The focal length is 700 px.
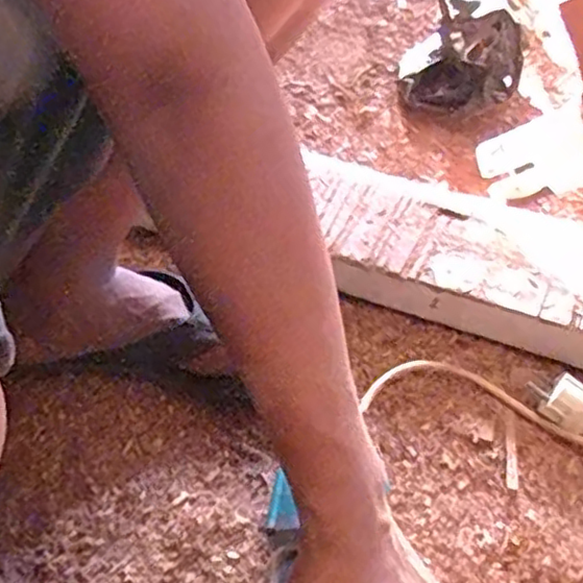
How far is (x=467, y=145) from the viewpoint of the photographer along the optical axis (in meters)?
0.802

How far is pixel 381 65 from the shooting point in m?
0.920

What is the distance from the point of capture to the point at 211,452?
532 mm

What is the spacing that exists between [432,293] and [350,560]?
10.82 inches

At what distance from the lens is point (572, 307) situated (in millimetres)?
546

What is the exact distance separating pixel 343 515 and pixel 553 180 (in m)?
0.446

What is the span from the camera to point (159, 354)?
560 millimetres

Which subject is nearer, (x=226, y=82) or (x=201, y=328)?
(x=226, y=82)

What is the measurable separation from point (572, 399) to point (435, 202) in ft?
0.753

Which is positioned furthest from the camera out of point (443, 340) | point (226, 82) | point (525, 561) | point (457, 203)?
point (457, 203)

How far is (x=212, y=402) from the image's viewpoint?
1.801 feet

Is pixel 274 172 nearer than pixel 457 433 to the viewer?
Yes

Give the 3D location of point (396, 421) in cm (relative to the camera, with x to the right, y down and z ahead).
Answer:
(8.3, 10.2, 54.0)

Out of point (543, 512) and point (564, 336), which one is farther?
point (564, 336)

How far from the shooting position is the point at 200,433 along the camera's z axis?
540mm

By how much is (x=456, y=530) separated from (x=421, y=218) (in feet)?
0.881

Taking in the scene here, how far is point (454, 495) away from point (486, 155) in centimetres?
35.5

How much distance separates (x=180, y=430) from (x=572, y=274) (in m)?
0.341

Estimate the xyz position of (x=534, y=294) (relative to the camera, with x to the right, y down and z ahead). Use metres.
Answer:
(0.198, 0.003, 0.556)

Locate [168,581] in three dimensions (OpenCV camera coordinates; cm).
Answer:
(-8.0, 19.2, 46.9)

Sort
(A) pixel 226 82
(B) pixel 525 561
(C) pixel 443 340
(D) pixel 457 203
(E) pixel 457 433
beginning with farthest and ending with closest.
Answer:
(D) pixel 457 203 > (C) pixel 443 340 > (E) pixel 457 433 > (B) pixel 525 561 > (A) pixel 226 82

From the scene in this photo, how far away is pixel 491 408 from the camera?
0.550 m

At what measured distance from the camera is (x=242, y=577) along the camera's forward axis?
466mm
